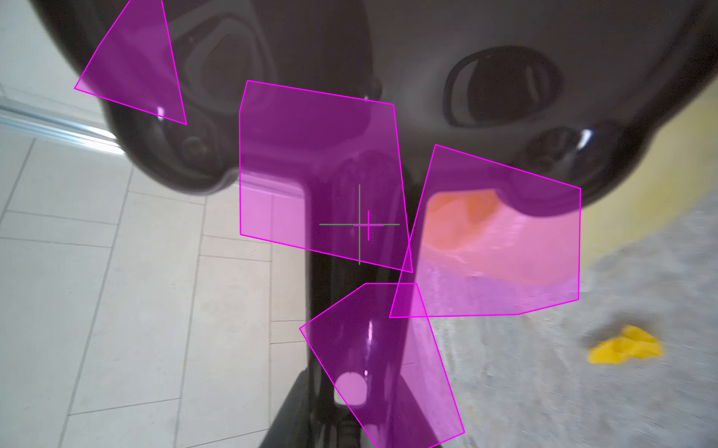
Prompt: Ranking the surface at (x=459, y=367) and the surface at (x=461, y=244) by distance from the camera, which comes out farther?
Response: surface at (x=459, y=367)

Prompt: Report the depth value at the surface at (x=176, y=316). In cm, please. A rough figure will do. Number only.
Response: 39

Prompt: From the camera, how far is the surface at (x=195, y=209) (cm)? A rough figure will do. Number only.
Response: 47

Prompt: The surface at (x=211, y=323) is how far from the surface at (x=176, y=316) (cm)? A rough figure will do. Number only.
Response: 5

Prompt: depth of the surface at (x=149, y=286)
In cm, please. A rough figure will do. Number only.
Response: 38

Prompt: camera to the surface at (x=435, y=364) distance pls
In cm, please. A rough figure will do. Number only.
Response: 49

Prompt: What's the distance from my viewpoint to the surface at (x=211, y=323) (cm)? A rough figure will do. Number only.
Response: 41

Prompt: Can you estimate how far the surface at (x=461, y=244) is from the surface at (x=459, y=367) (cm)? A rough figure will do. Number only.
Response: 36

